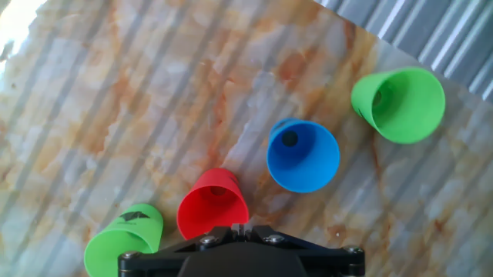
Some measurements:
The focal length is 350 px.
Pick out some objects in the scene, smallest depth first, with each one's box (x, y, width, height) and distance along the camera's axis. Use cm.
- green cup: [84, 204, 79, 73], 38.3 cm
- green cup: [351, 68, 94, 76], 40.5 cm
- blue cup: [267, 118, 73, 74], 44.0 cm
- red cup: [176, 169, 73, 70], 45.6 cm

